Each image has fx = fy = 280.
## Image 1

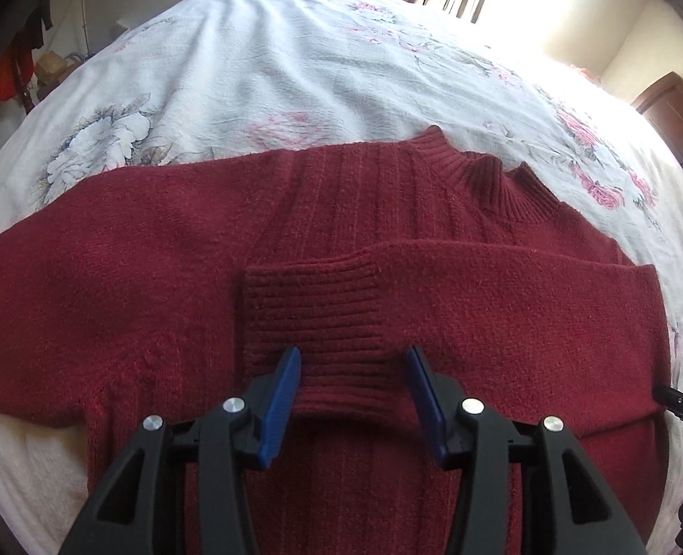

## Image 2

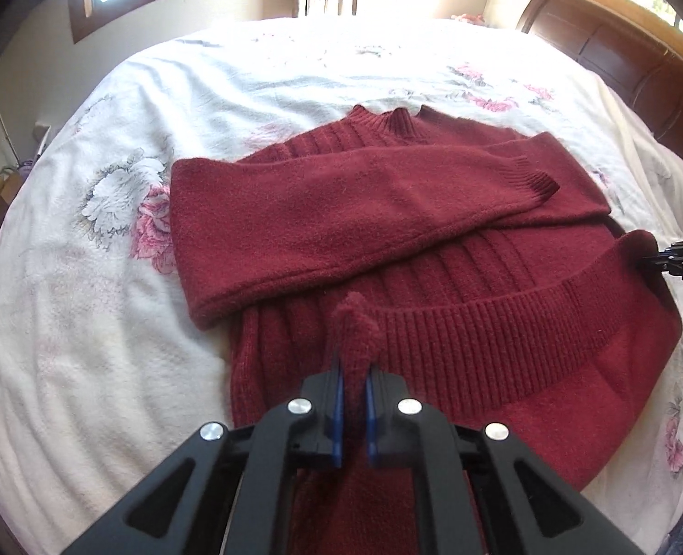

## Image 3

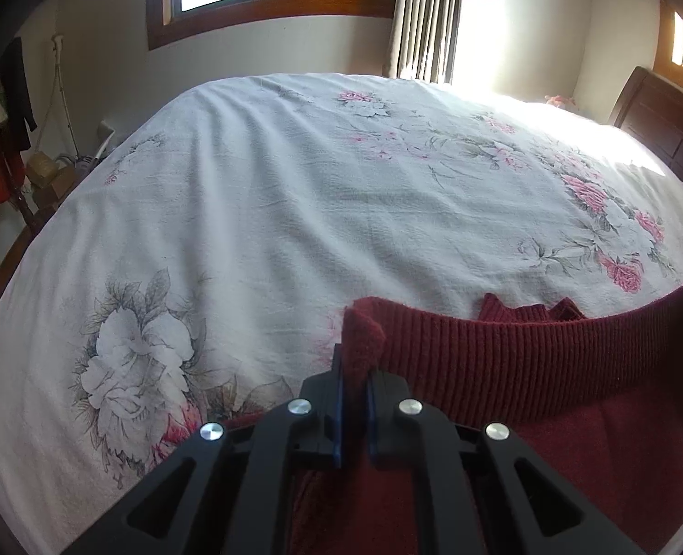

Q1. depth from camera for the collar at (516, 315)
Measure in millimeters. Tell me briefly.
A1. Somewhere near 231 millimeters.

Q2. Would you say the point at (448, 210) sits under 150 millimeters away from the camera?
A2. No.

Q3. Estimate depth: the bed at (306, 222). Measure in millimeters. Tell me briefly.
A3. About 320 millimeters.

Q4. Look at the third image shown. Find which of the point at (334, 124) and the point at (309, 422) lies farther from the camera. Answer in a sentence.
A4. The point at (334, 124) is more distant.

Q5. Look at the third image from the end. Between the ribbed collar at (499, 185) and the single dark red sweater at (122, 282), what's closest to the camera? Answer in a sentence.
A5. The single dark red sweater is nearer.

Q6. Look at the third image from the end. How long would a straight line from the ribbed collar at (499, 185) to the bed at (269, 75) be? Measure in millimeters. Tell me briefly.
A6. 278 millimeters

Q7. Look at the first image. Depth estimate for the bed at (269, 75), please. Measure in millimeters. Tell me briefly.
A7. Roughly 263 millimeters.

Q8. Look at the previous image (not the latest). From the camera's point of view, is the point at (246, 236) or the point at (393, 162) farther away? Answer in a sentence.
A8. My answer is the point at (393, 162).

